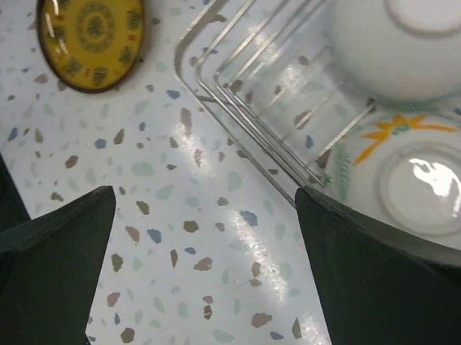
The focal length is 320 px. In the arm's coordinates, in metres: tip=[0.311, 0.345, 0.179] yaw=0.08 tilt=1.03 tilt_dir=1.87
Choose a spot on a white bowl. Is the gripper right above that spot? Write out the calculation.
White bowl: pixel (394, 17)
Spot straight below the gripper: (264, 192)
Gap right in the image ≈ 0.097 m
Gap up in the image ≈ 0.106 m
Image right, in the arm's axes = (cos(yaw), sin(yaw)) = (cos(0.08), sin(0.08)) = (0.997, 0.080)
Image up, in the arm's axes = (-sin(yaw), cos(yaw)) = (-0.080, 0.997)
Move = gap right × image right + gap up × image up = 0.097 × (0.997, 0.080) + 0.106 × (-0.080, 0.997) = (0.088, 0.113) m
New position = tip + move = (0.311, 0.345) + (0.088, 0.113) = (0.399, 0.458) m
Distance to move = √(0.088² + 0.113²) = 0.143 m
Lined up (within 0.02 m)? 0.143 ≥ 0.02, so no
